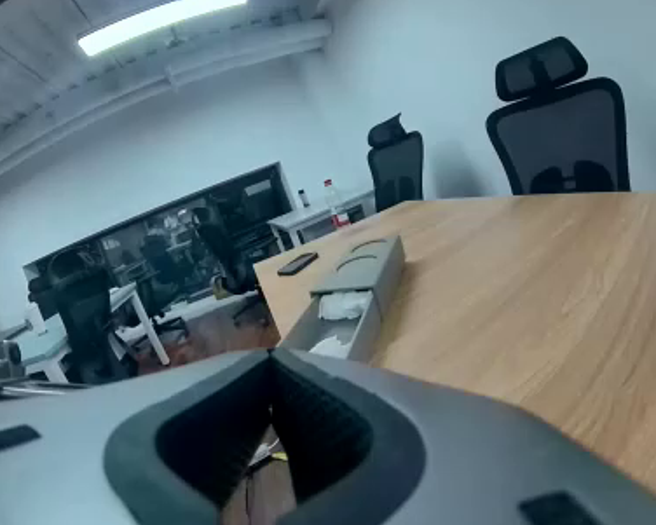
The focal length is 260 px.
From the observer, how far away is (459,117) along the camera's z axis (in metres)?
1.58

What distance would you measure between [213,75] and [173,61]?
29.83 inches

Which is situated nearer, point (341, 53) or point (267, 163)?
point (341, 53)

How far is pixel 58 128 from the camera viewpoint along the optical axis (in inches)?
60.08

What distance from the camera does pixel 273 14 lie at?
214.6cm

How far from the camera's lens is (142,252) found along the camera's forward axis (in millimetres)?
2583

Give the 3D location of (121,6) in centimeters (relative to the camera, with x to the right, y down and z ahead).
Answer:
(-156.0, -204.5, 108.1)

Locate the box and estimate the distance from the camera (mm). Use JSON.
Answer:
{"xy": [348, 290], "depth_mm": 438}

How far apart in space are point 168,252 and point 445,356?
3097 millimetres

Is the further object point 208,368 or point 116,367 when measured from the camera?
point 116,367

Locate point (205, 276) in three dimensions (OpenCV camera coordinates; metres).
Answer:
(-1.449, 0.197, 2.929)

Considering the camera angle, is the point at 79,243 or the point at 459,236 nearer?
the point at 459,236

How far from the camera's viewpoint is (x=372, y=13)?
161.2 centimetres

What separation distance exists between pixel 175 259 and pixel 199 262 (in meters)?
0.30

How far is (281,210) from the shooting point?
3.05 metres

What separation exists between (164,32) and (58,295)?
2.63m

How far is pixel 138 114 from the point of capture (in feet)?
6.99

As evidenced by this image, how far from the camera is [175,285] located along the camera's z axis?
280.8cm
